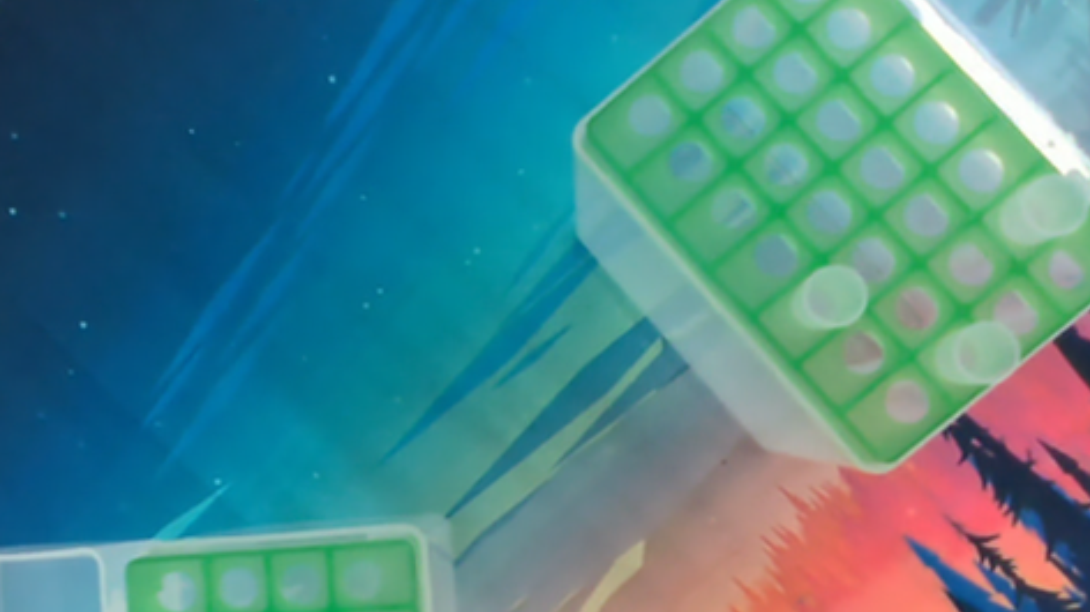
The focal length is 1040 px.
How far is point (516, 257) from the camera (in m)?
0.42
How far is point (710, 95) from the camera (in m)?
0.28
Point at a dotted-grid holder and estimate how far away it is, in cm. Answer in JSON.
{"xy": [857, 209], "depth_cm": 27.7}
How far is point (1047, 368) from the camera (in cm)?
39.4
